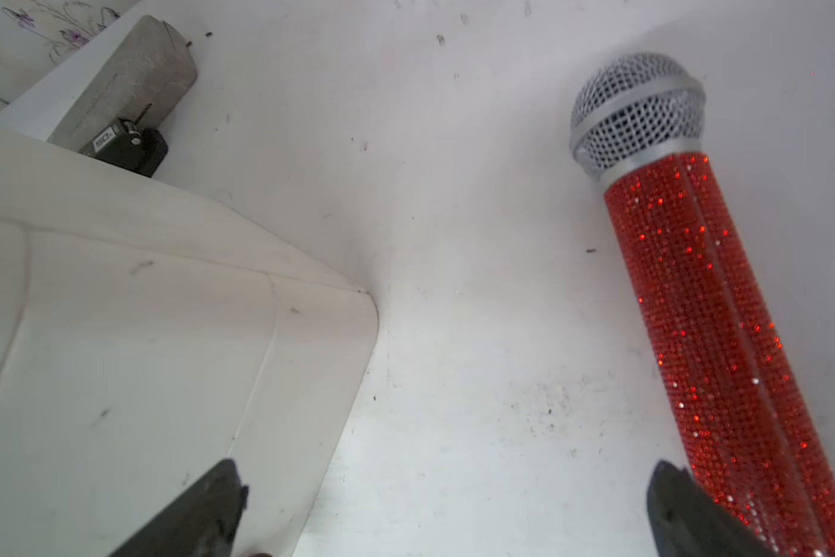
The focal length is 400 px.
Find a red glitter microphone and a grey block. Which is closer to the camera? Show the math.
Red glitter microphone: pixel (759, 463), depth ≈ 12.6 cm
Grey block: pixel (145, 76), depth ≈ 32.9 cm
Compare the depths: 12.6 < 32.9
Answer: red glitter microphone
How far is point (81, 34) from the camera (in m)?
0.462
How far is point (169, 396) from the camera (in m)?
0.127
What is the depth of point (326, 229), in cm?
26.0
